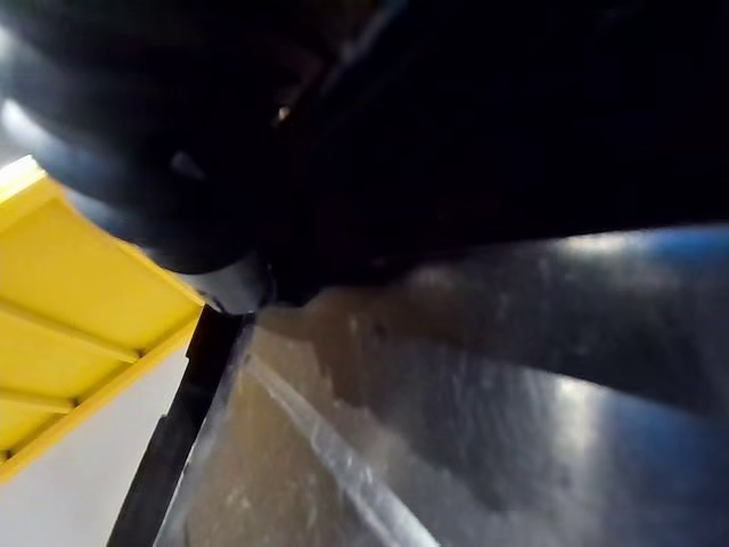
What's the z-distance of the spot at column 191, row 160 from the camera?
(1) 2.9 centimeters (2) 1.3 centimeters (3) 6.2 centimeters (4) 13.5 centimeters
3
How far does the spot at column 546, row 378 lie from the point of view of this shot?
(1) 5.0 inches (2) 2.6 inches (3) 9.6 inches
2
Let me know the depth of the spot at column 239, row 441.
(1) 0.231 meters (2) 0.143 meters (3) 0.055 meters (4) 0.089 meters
2
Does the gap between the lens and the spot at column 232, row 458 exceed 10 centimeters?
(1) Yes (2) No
1
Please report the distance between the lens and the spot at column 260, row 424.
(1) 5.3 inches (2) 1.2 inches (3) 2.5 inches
1
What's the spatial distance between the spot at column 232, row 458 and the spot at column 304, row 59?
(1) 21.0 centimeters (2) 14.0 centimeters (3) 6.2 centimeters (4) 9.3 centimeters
2
